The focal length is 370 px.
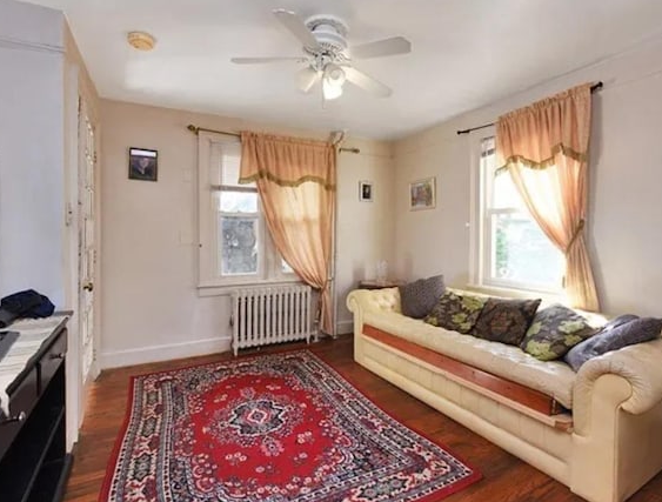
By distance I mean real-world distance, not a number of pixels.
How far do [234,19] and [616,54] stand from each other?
2.48 metres

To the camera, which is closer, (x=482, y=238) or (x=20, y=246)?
(x=20, y=246)

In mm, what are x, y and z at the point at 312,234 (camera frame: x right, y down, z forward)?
(-209, -188, 4164)

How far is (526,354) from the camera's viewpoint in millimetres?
2270

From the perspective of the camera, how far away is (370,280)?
4.52 m

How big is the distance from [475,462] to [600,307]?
4.85 ft

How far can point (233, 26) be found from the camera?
6.96 ft

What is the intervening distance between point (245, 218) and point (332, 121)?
139cm

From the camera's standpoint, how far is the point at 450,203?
150 inches

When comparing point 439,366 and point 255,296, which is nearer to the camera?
point 439,366

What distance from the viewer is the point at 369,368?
11.0 feet

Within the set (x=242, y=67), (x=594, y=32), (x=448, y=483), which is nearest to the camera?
(x=448, y=483)

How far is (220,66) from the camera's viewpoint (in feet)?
8.67

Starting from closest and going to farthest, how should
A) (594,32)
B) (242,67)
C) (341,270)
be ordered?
(594,32) → (242,67) → (341,270)

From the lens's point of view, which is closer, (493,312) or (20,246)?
(20,246)

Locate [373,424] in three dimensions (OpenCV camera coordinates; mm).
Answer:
(274, 1114, 2385)

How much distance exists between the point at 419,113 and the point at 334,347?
2583 millimetres

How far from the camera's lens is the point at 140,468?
197 cm

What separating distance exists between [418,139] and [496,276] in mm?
1858

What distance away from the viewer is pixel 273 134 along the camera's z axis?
13.0 ft

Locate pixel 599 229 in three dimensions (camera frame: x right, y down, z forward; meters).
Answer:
(1.91, -0.15, 2.57)

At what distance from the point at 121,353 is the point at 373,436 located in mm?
2487

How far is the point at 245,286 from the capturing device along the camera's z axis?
392cm
